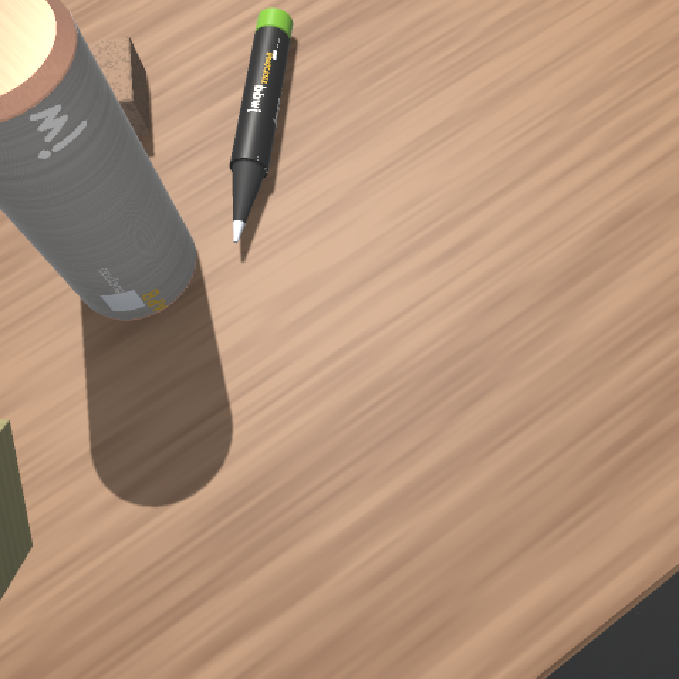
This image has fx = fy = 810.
To touch the can, the robot must shift its gripper 11 centimetres to the left, 1 centimetre up and 15 centimetres forward.
The gripper's remaining advance to be level with the marker is 28 centimetres.
I can touch pixel (x=607, y=607) with my fingertips by moving 7 centimetres to the right, 14 centimetres down and 13 centimetres forward.
For the fingers to line up with the marker, the hand should shift 7 centimetres to the left.
In this image, pixel (x=536, y=303) sits on the gripper's right.
The straight-line distance between the gripper tips and pixel (x=431, y=504) is 20 centimetres.
